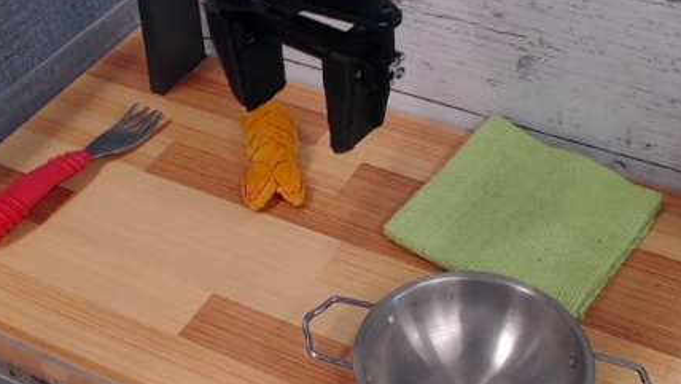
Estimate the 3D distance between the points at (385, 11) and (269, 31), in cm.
6.3
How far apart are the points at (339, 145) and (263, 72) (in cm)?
5.8
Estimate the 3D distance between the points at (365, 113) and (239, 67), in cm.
6.0
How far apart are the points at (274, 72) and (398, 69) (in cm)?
8.3
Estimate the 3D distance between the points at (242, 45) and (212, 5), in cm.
2.2
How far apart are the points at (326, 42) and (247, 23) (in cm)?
4.6
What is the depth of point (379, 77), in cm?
36.8
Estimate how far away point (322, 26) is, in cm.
38.4
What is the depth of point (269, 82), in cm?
43.4
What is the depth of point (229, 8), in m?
0.40
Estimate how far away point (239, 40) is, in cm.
40.8
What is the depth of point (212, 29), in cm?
40.7
